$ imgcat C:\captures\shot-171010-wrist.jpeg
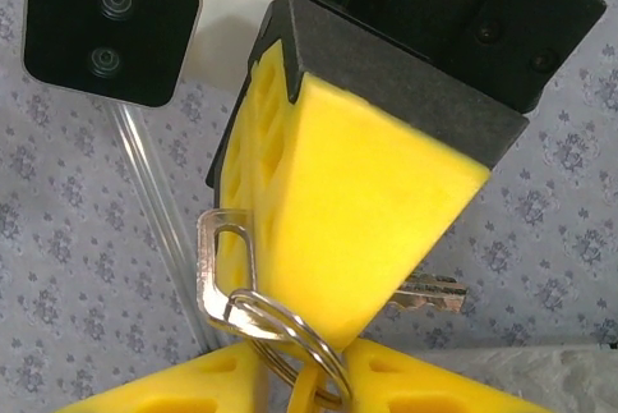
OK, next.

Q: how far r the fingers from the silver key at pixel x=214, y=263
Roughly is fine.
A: From the fingertips, the distance to the silver key at pixel x=214, y=263 comes to 3 centimeters.
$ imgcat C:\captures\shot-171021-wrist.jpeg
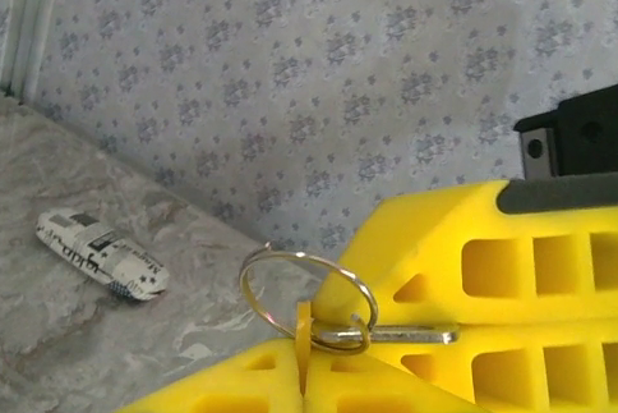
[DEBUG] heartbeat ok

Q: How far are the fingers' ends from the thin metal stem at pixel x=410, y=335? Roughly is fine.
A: From the fingertips, the distance to the thin metal stem at pixel x=410, y=335 comes to 2 centimeters.
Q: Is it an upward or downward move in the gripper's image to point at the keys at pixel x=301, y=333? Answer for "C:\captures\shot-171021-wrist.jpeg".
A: Seen from the hand camera, aiming at the keys at pixel x=301, y=333 calls for a shift up.
